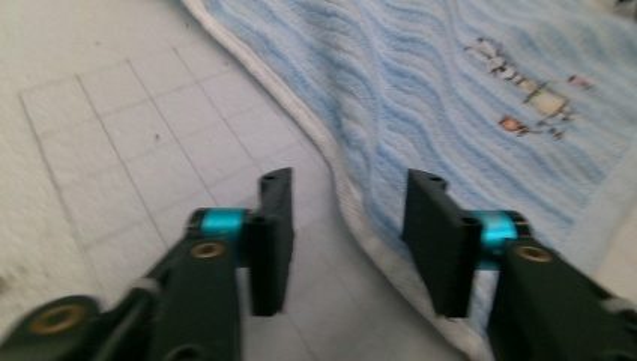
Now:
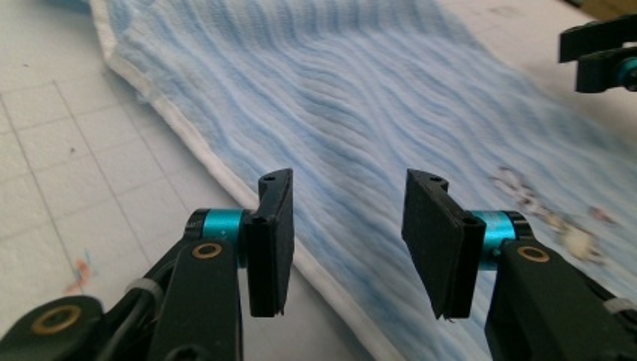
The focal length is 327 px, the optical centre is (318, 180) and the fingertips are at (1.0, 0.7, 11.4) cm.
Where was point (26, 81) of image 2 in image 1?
[100, 61]
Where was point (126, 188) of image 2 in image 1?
[218, 180]
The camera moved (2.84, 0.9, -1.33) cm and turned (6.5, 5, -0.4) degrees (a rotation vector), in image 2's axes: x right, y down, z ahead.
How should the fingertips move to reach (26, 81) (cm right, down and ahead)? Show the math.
Match in image 1: (100, 61)
Lens distortion: small
With the camera's turn undone = (100, 61) rotated by (-6.5, -5, 0.4) degrees = (66, 94)
Parallax in x = 66 - 26 = 40 px
Pixels from centre = 66 - 318 = -252 px
Depth = (focal length · move right - pixels from centre · move ahead) / parallax = (327 · 2.84 - (-252) · (-1.33)) / 40 = (928.68 - 335.16) / 40 = 593.52 / 40 = 14.8 cm
Right of the camera ≈ -13.4 cm
Down from the camera ≈ -4.5 cm
From the fingertips = (right, down, depth) - fingertips = (-13.4, -4.5, 14.8) - (1.0, 0.7, 11.4) = (-14.4, -5.2, 3.4) cm
Between the fingers? no
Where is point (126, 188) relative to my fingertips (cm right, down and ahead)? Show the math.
Match in image 1: (218, 180)
Lens distortion: small
With the camera's turn undone = (218, 180) rotated by (-6.5, -5, 0.4) degrees = (185, 217)
Parallax in x = 185 - 126 = 59 px
Pixels from centre = 185 - 318 = -133 px
Depth = (focal length · move right - pixels from centre · move ahead) / parallax = (327 · 2.84 - (-133) · (-1.33)) / 59 = (928.68 - 176.89) / 59 = 751.79 / 59 = 12.7 cm
Right of the camera = (x - centre x) · depth / focal length = (126 - 318) · 12.7 / 327 = -7.5 cm
Down from the camera = (y - centre y) · depth / focal length = (188 - 180) · 12.7 / 327 = 0.3 cm
From the fingertips = (right, down, depth) - fingertips = (-7.5, 0.3, 12.7) - (1.0, 0.7, 11.4) = (-8.5, -0.4, 1.3) cm
Between the fingers? no
